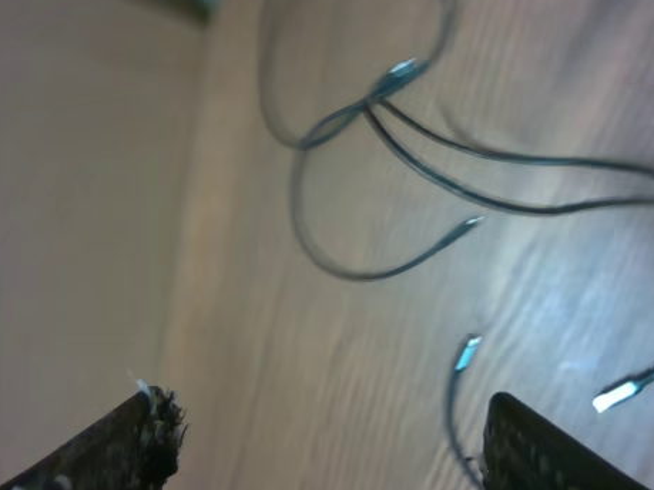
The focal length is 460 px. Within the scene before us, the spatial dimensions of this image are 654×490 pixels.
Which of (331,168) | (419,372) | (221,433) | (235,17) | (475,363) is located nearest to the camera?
(475,363)

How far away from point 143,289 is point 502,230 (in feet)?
1.39

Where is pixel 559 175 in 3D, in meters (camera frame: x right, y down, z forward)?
(0.166, -0.049, 0.325)

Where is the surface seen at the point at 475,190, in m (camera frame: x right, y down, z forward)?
(0.117, -0.043, 0.360)

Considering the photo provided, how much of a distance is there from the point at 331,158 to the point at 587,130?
21.3cm

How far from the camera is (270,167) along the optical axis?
47.7cm

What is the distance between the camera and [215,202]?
0.53m

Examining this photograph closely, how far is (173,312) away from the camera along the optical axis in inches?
23.21

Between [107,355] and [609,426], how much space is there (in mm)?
523

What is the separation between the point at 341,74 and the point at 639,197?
259 millimetres

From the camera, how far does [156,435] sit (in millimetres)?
87

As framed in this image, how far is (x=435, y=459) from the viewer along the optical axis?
0.40 metres

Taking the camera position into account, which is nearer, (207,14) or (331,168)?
(331,168)

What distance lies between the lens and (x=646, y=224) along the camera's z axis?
29.8cm

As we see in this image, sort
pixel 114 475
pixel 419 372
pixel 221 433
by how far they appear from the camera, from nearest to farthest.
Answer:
1. pixel 114 475
2. pixel 419 372
3. pixel 221 433

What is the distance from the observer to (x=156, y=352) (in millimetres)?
617

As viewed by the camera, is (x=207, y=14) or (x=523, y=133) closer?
(x=523, y=133)

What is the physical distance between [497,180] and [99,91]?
37.8 centimetres

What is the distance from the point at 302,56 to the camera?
44.2 cm

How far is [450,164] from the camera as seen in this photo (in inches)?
14.54

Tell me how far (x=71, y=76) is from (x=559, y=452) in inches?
19.07

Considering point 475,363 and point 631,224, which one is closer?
point 631,224

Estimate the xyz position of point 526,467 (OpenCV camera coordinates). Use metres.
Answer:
(0.033, 0.036, 0.074)
